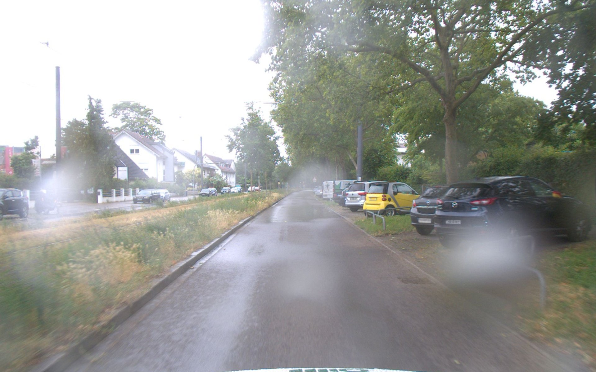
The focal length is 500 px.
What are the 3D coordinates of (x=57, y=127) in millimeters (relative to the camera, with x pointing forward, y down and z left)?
(41460, -4385, 20288)

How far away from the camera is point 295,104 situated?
145 feet

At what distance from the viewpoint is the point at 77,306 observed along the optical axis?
5.01 m

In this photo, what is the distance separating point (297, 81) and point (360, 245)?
31.1 ft

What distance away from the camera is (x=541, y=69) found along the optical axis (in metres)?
17.2

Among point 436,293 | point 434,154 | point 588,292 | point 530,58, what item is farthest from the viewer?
point 434,154

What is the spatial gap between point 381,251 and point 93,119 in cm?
4868

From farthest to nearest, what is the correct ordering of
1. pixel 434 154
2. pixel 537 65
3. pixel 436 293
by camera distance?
pixel 434 154
pixel 537 65
pixel 436 293

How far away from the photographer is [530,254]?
940 cm

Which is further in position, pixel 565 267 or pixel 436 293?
pixel 565 267

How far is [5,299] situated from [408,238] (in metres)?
10.9

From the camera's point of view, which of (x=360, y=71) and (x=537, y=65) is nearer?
(x=537, y=65)

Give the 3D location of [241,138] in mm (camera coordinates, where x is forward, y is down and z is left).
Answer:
(33795, -2878, 4109)

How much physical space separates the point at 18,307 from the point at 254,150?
28.9 meters

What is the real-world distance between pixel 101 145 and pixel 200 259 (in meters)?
48.6

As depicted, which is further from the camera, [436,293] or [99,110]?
[99,110]

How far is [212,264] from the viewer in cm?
945

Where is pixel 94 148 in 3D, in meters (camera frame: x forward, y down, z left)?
(53.27, -3.45, 22.15)

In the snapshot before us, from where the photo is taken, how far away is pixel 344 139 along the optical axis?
45944 mm

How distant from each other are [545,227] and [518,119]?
69.6 ft

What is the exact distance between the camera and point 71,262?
7.13 metres

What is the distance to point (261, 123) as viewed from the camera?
33593 millimetres

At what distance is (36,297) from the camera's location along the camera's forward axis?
4461mm
